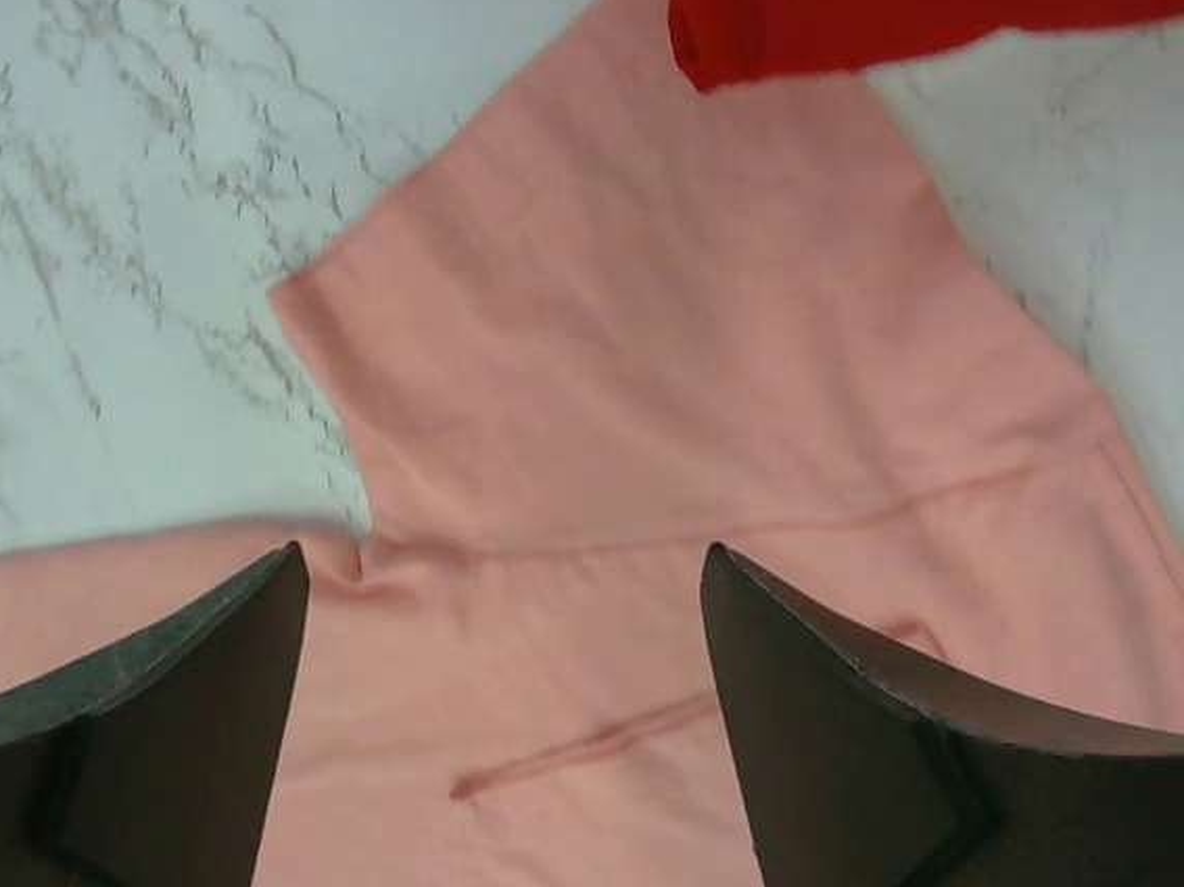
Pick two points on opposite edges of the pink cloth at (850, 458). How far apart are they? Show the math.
Real size ≈ 23.3 cm
Opposite edges: (362, 458), (1132, 458)
Apparent size = 1132 − 362 = 770 px
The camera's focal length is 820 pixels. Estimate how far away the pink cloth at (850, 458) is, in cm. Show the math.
Distance = focal length × real size / apparent size = 820 × 23.3 / 770 = 24.8 cm
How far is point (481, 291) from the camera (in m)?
0.256
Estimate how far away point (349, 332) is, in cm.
26.9
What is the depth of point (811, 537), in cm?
25.5
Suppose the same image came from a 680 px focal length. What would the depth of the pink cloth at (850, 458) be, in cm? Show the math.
Distance = focal length × real size / apparent size = 680 × 23.3 / 770 = 20.6 cm
